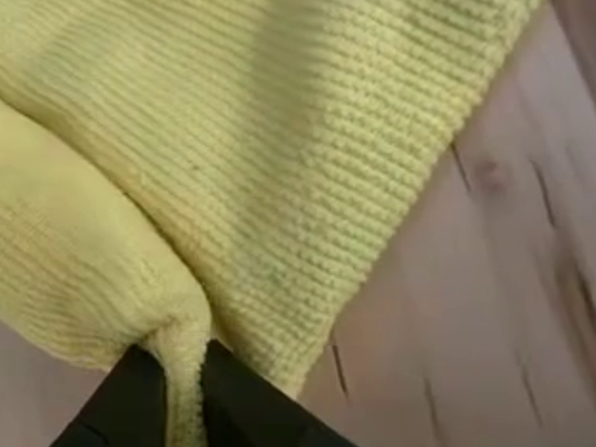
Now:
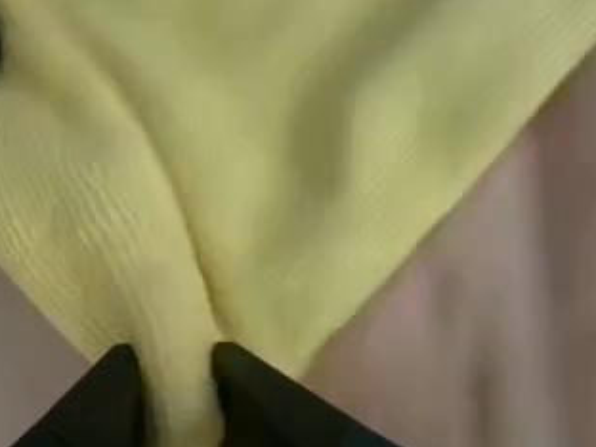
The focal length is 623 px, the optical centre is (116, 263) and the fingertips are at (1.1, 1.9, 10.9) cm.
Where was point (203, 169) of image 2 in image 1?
[154, 147]
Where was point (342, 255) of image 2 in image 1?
[342, 204]
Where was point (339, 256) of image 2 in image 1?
[338, 207]
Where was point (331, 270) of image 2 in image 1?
[331, 226]
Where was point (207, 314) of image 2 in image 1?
[203, 306]
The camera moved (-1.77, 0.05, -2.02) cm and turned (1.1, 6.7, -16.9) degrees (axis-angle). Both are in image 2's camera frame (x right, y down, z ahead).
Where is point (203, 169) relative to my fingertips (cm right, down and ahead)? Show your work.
Same point in image 1: (154, 147)
Lens distortion: small
Without the rotation = (154, 147) rotated by (-1.1, -6.7, 16.9) degrees = (112, 165)
Disparity in x = 112 - 203 = -91 px
Pixels from centre = 112 - 116 = -4 px
Depth = (focal length * move right - pixels from centre * move ahead) / disparity = (623 * (-1.77) - (-4) * (-2.02)) / (-91) = (-1102.71 - 8.08) / (-91) = -1110.79 / (-91) = 12.2 cm
Right of the camera = (x - centre x) * depth / focal length = (203 - 116) * 12.2 / 623 = 1.7 cm
Down from the camera = (y - centre y) * depth / focal length = (169 - 263) * 12.2 / 623 = -1.8 cm
Offset = (right, down, depth) - fingertips = (1.7, -1.8, 12.2) - (1.1, 1.9, 10.9) = (0.6, -3.7, 1.3) cm
Between the fingers? no
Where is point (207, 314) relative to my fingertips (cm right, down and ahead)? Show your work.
Same point in image 1: (203, 306)
Lens distortion: small
Without the rotation = (203, 306) rotated by (-1.1, -6.7, 16.9) degrees = (113, 330)
Disparity in x = 113 - 207 = -94 px
Pixels from centre = 113 - 116 = -3 px
Depth = (focal length * move right - pixels from centre * move ahead) / disparity = (623 * (-1.77) - (-3) * (-2.02)) / (-94) = (-1102.71 - 6.06) / (-94) = -1108.77 / (-94) = 11.8 cm
Right of the camera = (x - centre x) * depth / focal length = (207 - 116) * 11.8 / 623 = 1.7 cm
Down from the camera = (y - centre y) * depth / focal length = (314 - 263) * 11.8 / 623 = 1.0 cm
Offset = (right, down, depth) - fingertips = (1.7, 1.0, 11.8) - (1.1, 1.9, 10.9) = (0.6, -0.9, 0.9) cm
Between the fingers? maybe
